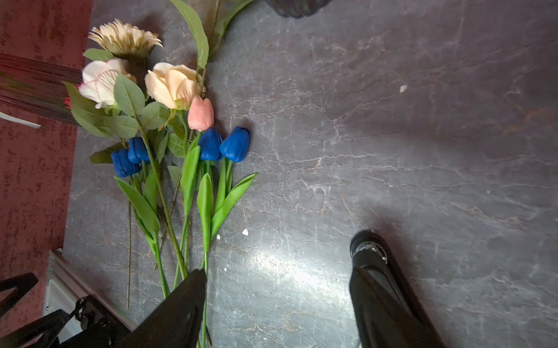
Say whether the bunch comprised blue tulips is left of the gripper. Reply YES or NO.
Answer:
YES
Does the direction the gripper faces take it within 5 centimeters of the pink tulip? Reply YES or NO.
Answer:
NO
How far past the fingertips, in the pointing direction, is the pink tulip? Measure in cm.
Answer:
20.8
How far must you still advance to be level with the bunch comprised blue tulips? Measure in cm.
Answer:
17.0
